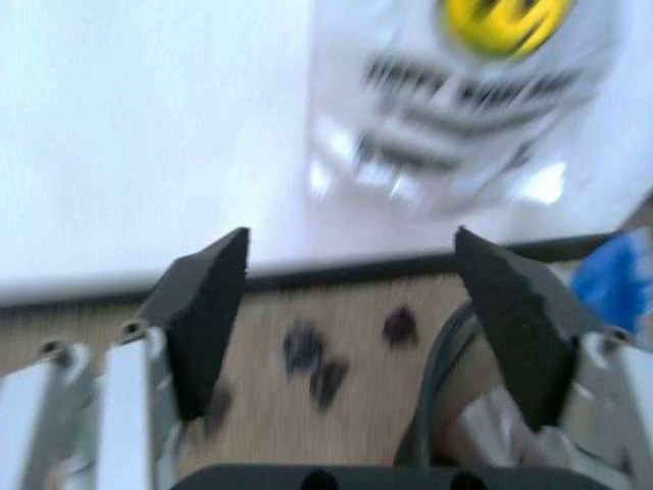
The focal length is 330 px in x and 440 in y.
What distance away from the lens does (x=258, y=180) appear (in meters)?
0.404

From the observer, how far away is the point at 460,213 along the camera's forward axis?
20.37 inches

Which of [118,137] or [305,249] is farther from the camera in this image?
[305,249]

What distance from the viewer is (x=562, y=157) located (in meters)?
0.398

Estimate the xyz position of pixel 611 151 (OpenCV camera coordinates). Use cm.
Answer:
(43.9, -11.1, 50.0)

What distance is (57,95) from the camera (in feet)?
0.976

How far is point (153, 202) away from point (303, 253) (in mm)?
212

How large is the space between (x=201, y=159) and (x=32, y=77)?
15.0 centimetres

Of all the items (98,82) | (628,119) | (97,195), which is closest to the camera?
(98,82)

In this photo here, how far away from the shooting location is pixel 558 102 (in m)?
0.343

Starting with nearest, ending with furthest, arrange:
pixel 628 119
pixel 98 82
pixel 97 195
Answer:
pixel 98 82
pixel 97 195
pixel 628 119

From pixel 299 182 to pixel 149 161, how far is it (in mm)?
171

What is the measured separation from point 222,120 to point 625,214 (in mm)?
737

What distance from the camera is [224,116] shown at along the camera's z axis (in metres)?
0.344

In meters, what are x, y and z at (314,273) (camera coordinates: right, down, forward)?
(-0.017, 0.030, 0.534)

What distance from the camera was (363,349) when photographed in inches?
19.81

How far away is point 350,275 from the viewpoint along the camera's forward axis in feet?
1.814

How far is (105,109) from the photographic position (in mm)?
314

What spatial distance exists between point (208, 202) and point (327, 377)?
24.2cm

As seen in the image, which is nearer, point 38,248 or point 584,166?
point 38,248

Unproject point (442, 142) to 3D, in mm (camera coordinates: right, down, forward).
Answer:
(120, -81, 337)

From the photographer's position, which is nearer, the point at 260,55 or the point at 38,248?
the point at 260,55

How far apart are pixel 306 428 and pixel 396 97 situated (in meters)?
0.323
